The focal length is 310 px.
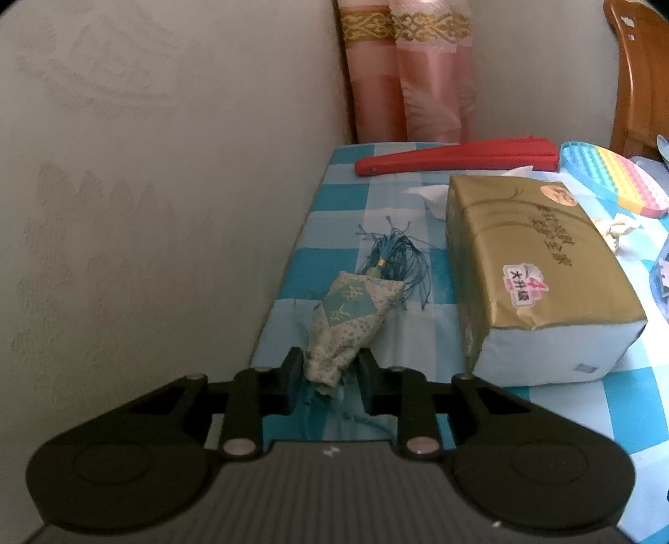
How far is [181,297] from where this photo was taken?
121 millimetres

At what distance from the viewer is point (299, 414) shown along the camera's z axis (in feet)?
0.492

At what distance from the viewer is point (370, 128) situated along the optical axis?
19.74 inches

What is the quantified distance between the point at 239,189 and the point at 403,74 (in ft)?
1.291

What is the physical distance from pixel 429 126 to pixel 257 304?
393mm

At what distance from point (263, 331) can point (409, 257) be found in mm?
112

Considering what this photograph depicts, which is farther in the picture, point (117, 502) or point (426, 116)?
point (426, 116)

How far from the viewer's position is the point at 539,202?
0.152 metres

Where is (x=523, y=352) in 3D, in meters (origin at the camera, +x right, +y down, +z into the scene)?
(0.083, 0.032, 0.113)

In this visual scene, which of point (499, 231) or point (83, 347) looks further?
point (499, 231)

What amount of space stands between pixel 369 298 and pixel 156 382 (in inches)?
4.22

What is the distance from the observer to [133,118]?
0.273 feet

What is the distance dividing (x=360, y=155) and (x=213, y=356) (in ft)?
1.027

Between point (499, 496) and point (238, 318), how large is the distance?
156 mm

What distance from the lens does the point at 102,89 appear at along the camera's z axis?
0.066 metres

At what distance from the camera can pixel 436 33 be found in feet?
1.009

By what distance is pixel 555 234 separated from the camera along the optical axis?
0.131m

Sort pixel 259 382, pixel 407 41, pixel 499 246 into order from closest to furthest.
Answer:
pixel 259 382 → pixel 499 246 → pixel 407 41

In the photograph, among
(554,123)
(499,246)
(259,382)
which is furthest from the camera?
(554,123)

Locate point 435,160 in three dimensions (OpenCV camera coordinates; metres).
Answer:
(0.116, -0.131, 0.314)

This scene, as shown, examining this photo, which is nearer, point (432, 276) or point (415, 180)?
point (432, 276)

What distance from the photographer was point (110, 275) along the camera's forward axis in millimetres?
83

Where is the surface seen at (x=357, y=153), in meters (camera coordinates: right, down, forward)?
(0.034, -0.161, 0.377)
